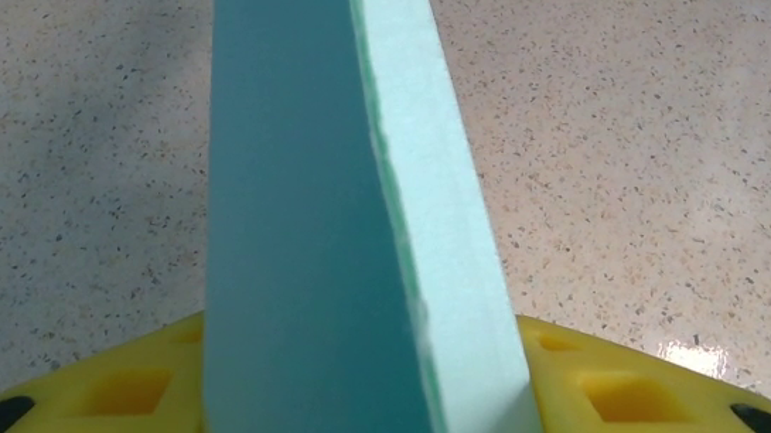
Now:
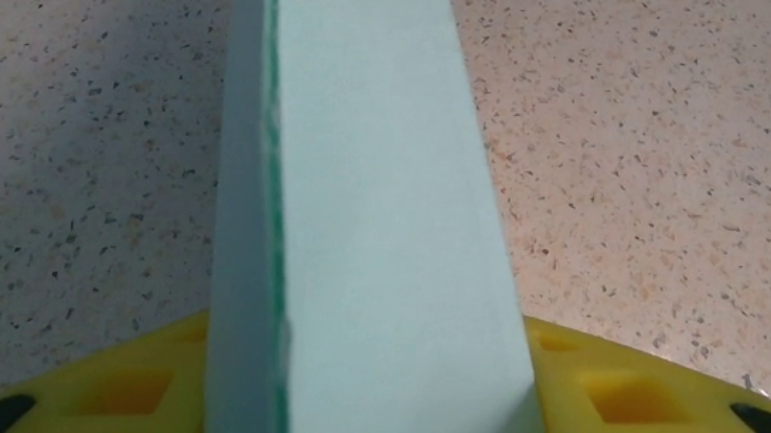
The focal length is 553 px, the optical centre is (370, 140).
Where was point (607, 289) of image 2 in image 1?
[608, 276]
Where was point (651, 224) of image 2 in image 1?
[642, 235]
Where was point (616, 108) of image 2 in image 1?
[624, 152]
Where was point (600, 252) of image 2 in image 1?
[605, 252]
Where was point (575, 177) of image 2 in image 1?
[591, 201]
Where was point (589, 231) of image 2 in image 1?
[598, 237]
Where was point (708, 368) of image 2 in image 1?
[671, 329]
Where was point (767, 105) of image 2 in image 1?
[737, 153]
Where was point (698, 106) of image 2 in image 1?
[684, 153]
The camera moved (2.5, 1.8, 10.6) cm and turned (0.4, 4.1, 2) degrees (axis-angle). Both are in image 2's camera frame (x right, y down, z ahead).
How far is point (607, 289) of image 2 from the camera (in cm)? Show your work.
In image 1: (608, 276)
Lens distortion: small
Corrected for the turn = (608, 276) rotated by (-0.4, -4.1, -2) degrees = (567, 269)
Shift in x = 567 - 607 = -40 px
Pixels from centre = 567 - 370 = 197 px
Depth = (focal length * move right - pixels from centre * move ahead) / shift = (553 * 2.5 - 197 * 10.6) / (-40) = (1382.5 - 2088.2) / (-40) = -705.7 / (-40) = 17.6 cm
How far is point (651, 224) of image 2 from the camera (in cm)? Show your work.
In image 1: (642, 235)
Lens distortion: small
Corrected for the turn = (642, 235) rotated by (-0.4, -4.1, -2) degrees = (598, 227)
Shift in x = 598 - 651 = -53 px
Pixels from centre = 598 - 370 = 228 px
Depth = (focal length * move right - pixels from centre * move ahead) / shift = (553 * 2.5 - 228 * 10.6) / (-53) = (1382.5 - 2416.8) / (-53) = -1034.3 / (-53) = 19.5 cm
